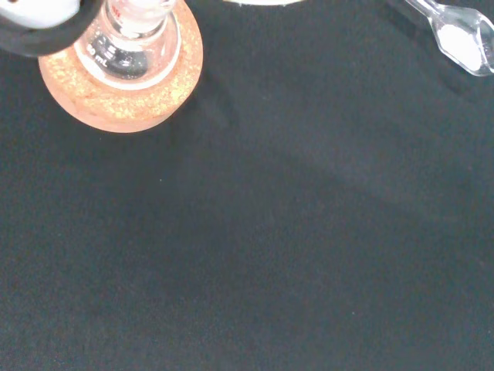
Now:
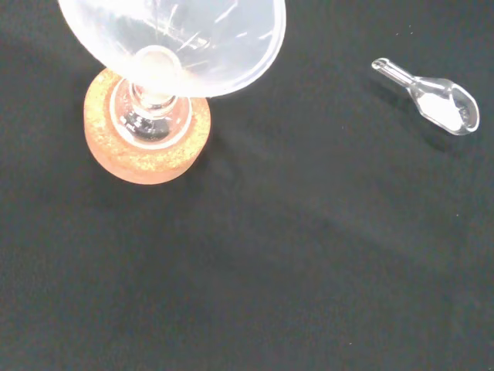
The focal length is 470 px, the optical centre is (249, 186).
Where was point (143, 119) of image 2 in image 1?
[117, 50]
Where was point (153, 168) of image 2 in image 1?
[131, 116]
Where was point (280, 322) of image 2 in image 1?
[278, 293]
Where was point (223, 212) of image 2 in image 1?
[215, 166]
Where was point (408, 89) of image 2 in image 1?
[430, 19]
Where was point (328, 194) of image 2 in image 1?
[335, 144]
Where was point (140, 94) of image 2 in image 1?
[118, 17]
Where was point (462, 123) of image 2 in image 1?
[484, 62]
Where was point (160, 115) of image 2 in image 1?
[142, 46]
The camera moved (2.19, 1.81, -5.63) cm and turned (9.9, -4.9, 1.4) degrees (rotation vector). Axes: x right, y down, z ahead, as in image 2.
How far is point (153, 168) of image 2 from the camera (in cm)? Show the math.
In image 1: (131, 116)
Lens distortion: small
Without the rotation = (131, 116) rotated by (-9.9, 4.9, -1.4) degrees = (173, 201)
Parallax in y = 201 − 168 = 33 px
Pixels from centre = 201 − 186 = 15 px
Depth = (focal length × move down − pixels from centre × move ahead) ÷ parallax = (470 × 1.81 − 15 × (-5.63)) ÷ 33 = (850.7 − (-84.45)) ÷ 33 = 935.15 ÷ 33 = 28.3 cm
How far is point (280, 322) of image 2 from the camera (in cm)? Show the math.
In image 1: (278, 293)
Lens distortion: small
Without the rotation = (278, 293) rotated by (-9.9, 4.9, -1.4) degrees = (325, 383)
Parallax in y = 383 − 322 = 61 px
Pixels from centre = 383 − 186 = 197 px
Depth = (focal length × move down − pixels from centre × move ahead) ÷ parallax = (470 × 1.81 − 197 × (-5.63)) ÷ 61 = (850.7 − (-1109.11)) ÷ 61 = 1959.81 ÷ 61 = 32.1 cm
